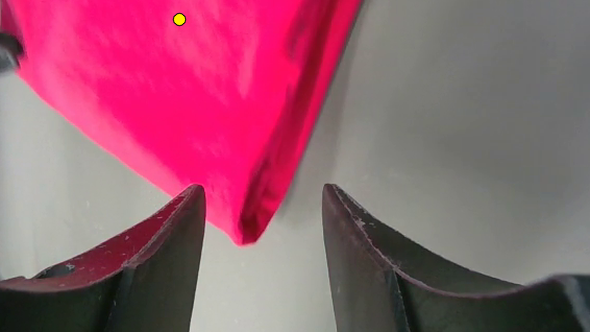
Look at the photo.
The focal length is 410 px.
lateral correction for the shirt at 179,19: left
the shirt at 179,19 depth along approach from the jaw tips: 8 cm
